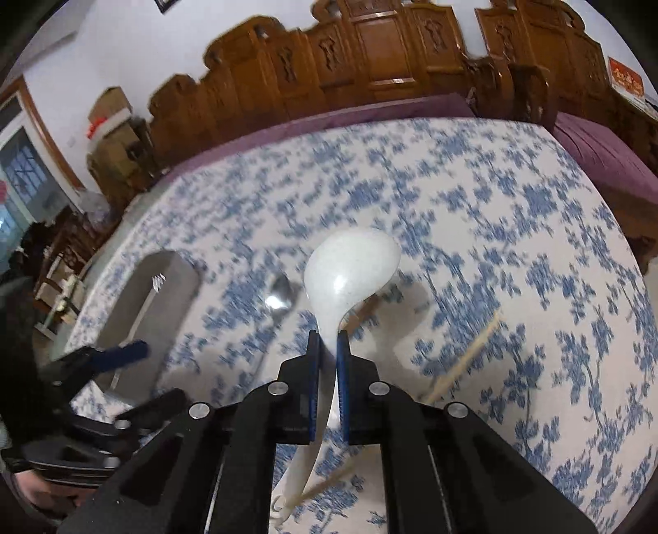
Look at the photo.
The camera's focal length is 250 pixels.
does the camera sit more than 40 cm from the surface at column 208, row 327 No.
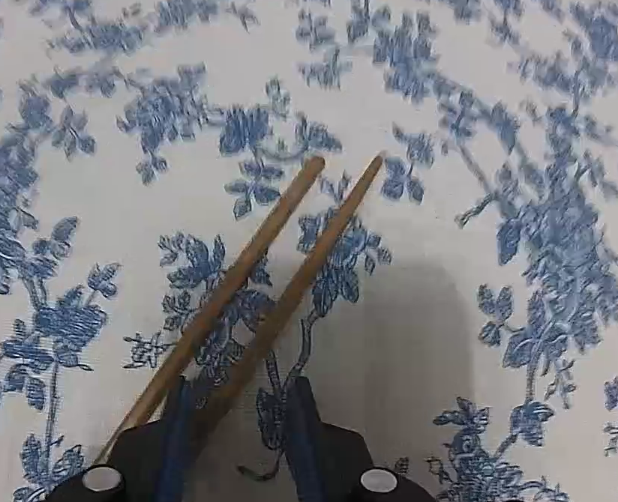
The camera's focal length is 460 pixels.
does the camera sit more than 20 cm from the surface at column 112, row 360 No.
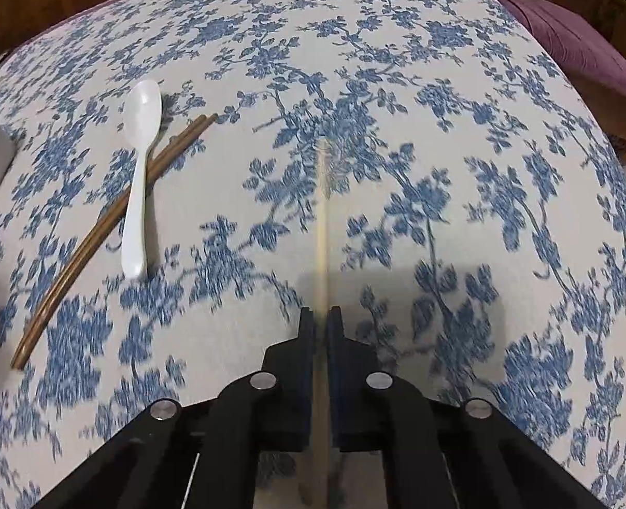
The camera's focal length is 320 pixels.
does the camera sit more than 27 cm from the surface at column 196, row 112 No.
